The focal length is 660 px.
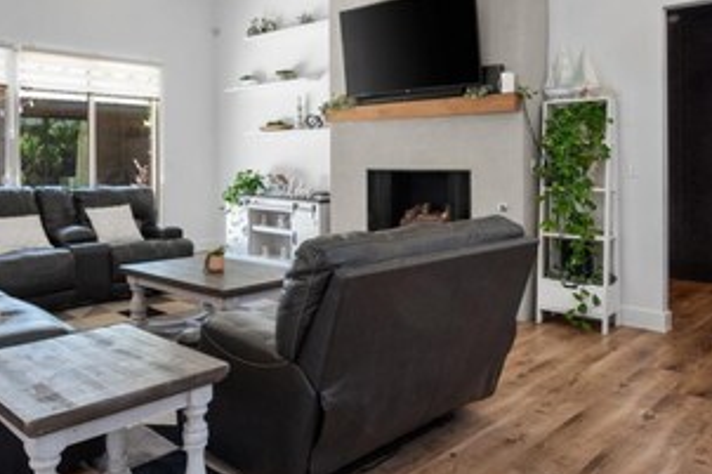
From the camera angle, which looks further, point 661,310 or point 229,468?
point 661,310

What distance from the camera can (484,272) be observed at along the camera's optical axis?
2.53 metres

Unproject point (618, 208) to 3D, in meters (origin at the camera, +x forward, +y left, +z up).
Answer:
(4.71, -1.78, 0.22)

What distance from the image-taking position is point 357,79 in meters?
5.31

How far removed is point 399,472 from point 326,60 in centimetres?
482

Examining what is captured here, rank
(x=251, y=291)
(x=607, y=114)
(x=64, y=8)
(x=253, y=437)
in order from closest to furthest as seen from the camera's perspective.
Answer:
1. (x=253, y=437)
2. (x=251, y=291)
3. (x=607, y=114)
4. (x=64, y=8)

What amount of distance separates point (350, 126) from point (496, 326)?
3.07 m

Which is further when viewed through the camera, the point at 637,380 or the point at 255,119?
the point at 255,119

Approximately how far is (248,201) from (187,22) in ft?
8.02

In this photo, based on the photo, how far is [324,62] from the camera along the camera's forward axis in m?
6.59

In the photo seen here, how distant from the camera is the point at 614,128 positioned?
179 inches

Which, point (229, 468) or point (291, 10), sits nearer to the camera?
point (229, 468)

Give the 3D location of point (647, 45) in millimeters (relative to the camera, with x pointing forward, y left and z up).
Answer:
(4441, -1916, 1291)

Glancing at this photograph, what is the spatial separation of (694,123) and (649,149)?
184cm

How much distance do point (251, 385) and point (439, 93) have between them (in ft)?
10.3

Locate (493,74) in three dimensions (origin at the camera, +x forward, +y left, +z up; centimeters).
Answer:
(466, -96, 117)

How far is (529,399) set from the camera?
3.37 meters

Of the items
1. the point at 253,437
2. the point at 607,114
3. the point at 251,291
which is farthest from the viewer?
the point at 607,114

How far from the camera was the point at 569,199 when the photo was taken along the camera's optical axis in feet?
15.0

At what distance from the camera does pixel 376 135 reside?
17.6 ft

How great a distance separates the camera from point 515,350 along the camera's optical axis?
419cm

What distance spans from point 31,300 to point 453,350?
3425mm

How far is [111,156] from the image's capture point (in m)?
7.08
